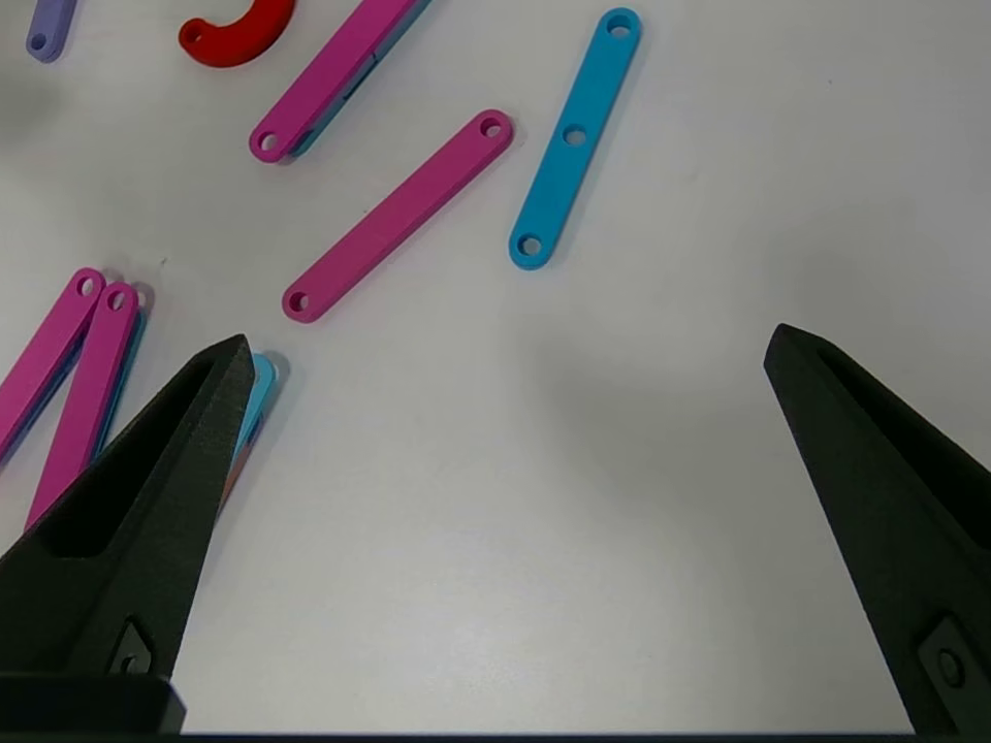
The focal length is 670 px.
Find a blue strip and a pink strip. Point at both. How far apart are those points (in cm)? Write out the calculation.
Blue strip: at (606, 63), depth: about 27.9 cm
Pink strip: at (482, 137), depth: about 28.6 cm
Offset across the image: about 5.9 cm
Depth offset = 28.6 - 27.9 = 0.7 cm
Straight-line distance = sqrt(offset across the image^2 + depth offset^2) = sqrt(5.9^2 + 0.7^2) = 5.9 cm
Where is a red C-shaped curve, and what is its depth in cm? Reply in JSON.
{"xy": [230, 44], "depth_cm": 32.7}
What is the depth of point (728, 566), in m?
0.244
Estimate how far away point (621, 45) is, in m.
0.279
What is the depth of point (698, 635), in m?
0.242
